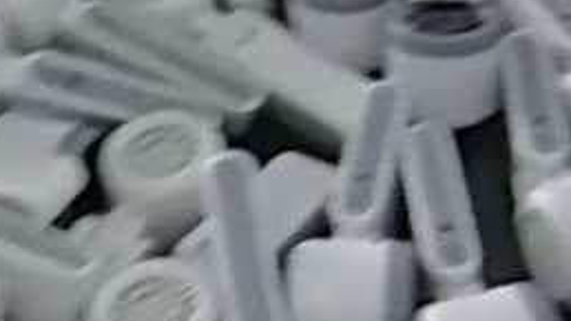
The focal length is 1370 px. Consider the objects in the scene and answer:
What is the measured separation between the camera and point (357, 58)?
71.8 centimetres

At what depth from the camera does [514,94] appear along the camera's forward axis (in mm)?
674

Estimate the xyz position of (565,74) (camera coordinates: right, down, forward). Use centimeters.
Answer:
(13.9, -4.3, 68.1)

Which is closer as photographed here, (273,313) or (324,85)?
(273,313)

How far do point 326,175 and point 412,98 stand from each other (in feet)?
0.26

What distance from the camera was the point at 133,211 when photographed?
0.65 meters

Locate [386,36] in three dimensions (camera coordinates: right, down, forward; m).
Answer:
(0.051, -0.063, 0.697)

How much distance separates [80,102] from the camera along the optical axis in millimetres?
665

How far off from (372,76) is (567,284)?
0.513 ft

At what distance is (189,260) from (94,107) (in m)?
0.10

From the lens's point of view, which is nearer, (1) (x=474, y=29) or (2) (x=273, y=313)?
(2) (x=273, y=313)

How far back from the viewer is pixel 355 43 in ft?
2.34

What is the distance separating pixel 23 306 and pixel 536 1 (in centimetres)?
31.1

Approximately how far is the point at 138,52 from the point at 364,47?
116mm

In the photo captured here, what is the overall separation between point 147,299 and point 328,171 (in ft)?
0.38

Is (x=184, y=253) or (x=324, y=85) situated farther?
(x=324, y=85)

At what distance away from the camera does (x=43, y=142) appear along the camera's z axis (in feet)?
2.10

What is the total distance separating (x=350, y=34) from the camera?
28.00 inches

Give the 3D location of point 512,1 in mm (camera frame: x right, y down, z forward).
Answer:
(121, -85, 729)

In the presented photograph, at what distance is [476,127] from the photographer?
26.75 inches

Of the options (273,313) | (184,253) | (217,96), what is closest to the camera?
(273,313)

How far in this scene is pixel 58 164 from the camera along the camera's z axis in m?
0.62

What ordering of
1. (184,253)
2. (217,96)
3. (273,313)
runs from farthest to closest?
(217,96)
(184,253)
(273,313)
